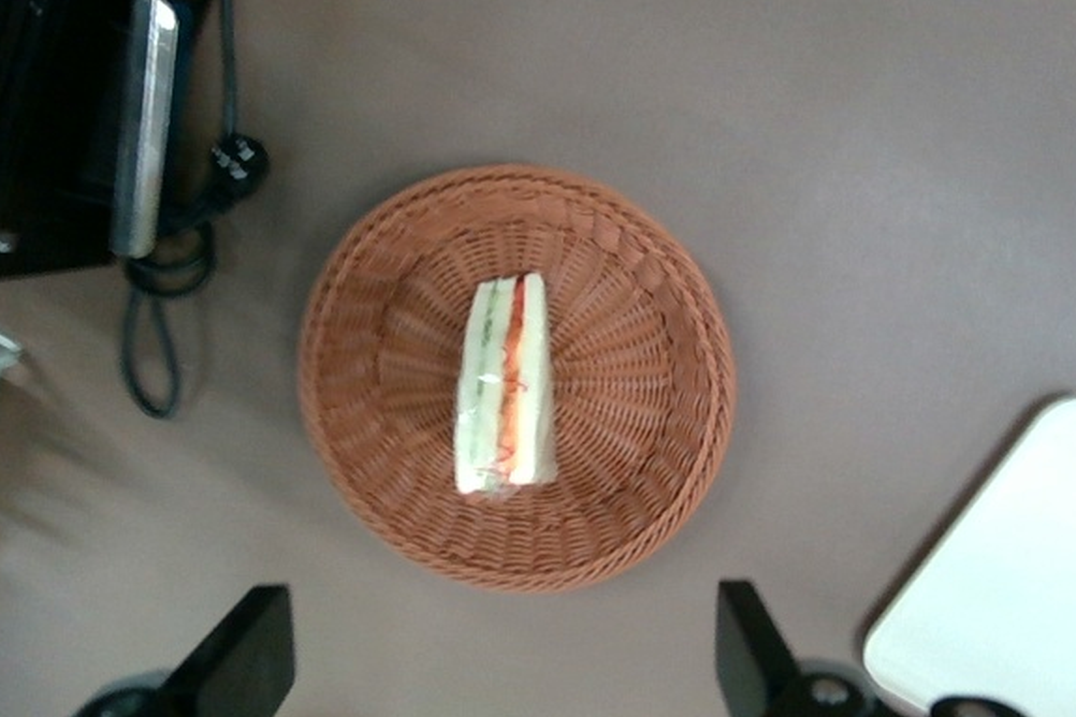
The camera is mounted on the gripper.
- From this photo, how wide is the basket?
- 29.1 centimeters.
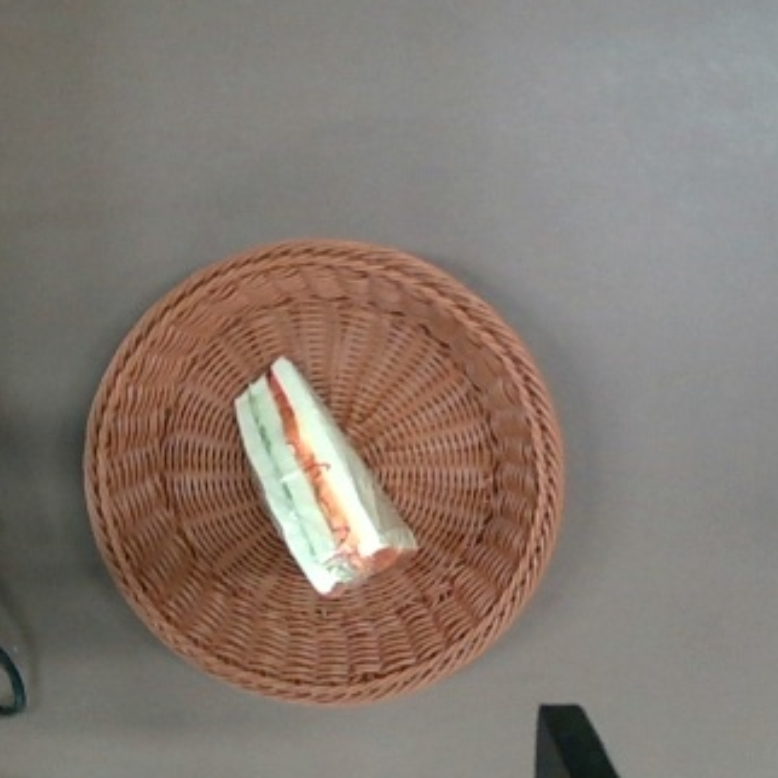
- From this photo, how wide is the sandwich?
- 5.9 centimeters.
